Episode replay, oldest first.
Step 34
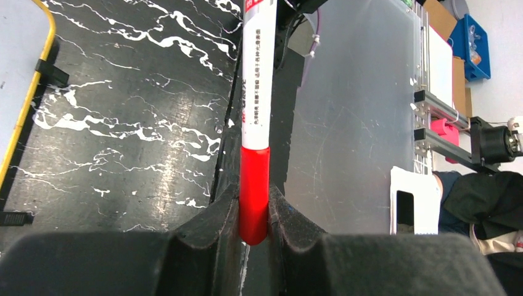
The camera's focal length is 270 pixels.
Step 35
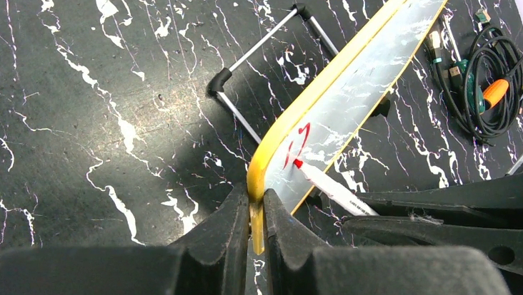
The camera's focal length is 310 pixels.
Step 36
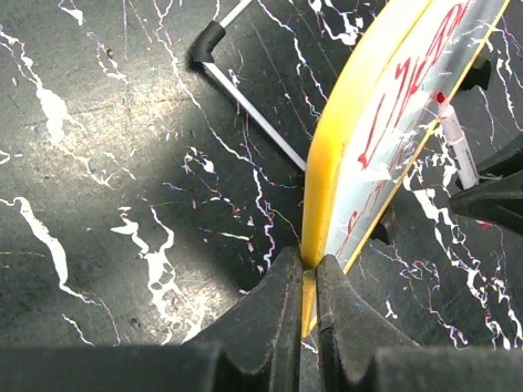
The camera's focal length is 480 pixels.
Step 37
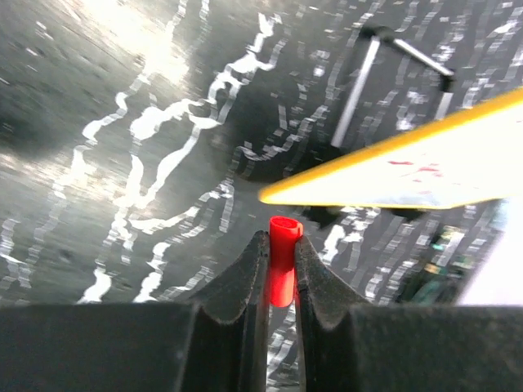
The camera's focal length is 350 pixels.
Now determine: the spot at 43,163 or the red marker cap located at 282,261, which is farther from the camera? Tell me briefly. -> Probably the spot at 43,163.
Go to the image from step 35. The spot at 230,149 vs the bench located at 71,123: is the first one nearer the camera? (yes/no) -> no
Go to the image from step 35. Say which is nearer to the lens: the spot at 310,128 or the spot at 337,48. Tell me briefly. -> The spot at 310,128 is closest.
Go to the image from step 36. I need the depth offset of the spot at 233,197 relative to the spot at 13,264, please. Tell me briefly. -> The spot at 233,197 is 0.042 m farther back.
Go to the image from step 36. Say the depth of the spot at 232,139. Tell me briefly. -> It's about 0.292 m away.
